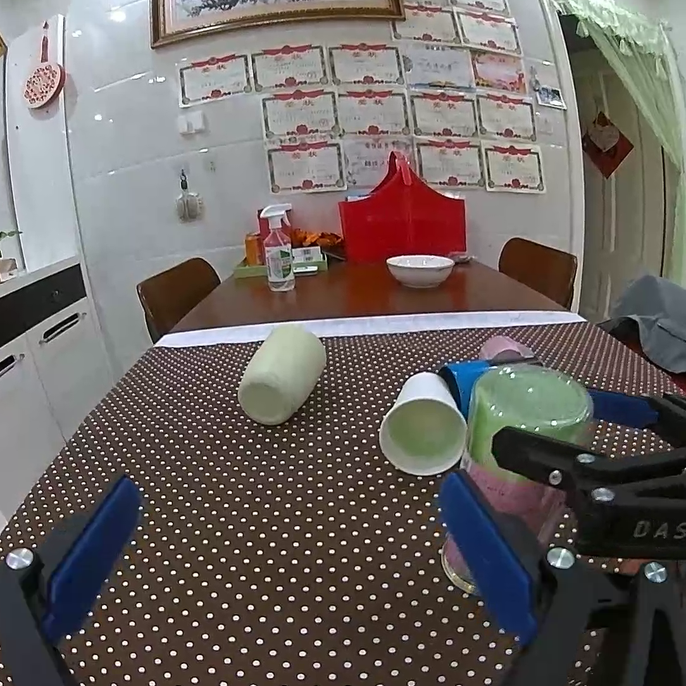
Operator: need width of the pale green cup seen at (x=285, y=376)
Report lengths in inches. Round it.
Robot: 3
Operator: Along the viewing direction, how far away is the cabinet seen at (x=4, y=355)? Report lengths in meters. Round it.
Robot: 1.02
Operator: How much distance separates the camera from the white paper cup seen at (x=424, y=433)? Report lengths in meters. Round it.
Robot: 0.32
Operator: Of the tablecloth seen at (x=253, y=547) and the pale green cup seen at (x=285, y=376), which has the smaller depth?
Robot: tablecloth
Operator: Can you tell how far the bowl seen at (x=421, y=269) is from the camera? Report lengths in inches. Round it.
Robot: 33
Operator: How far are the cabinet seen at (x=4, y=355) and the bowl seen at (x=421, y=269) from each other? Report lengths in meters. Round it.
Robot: 1.26
